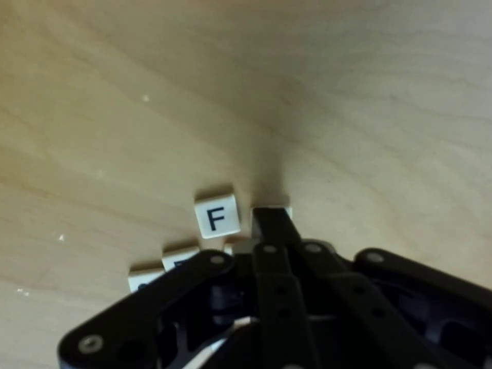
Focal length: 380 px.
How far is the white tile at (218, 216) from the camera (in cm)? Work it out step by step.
True size: about 1.9 cm
Edges: (197, 221), (238, 212)
Size in pixels = sqrt((238 - 197)^2 + (221 - 212)^2) = 42 px
Depth = focal length * true size / size in pixels = 380 * 1.9 / 42 = 17.2 cm
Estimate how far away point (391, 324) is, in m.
0.084
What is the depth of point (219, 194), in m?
0.172
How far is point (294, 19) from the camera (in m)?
0.144
